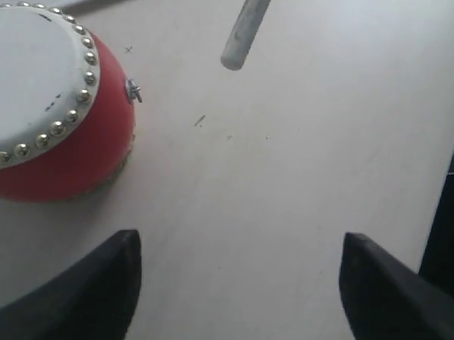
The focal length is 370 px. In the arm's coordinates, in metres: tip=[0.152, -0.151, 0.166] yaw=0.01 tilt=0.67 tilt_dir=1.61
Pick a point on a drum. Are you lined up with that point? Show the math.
Drum: pixel (68, 95)
Spot straight below the gripper: (248, 271)
Gap right in the image ≈ -0.109 m
Gap up in the image ≈ 0.101 m
Image right, in the arm's axes = (cos(yaw), sin(yaw)) = (cos(0.01), sin(0.01)) = (1.000, 0.010)
Image up, in the arm's axes = (-sin(yaw), cos(yaw)) = (-0.010, 1.000)
Move = gap right × image right + gap up × image up = -0.109 × (1.000, 0.010) + 0.101 × (-0.010, 1.000) = (-0.110, 0.100) m
Target = tip + move = (0.152, -0.151) + (-0.110, 0.100) = (0.042, -0.051) m
Length of the move = √((-0.110)² + 0.100²) = 0.149 m
Lined up (within 0.02 m)? 0.149 ≥ 0.02, so no
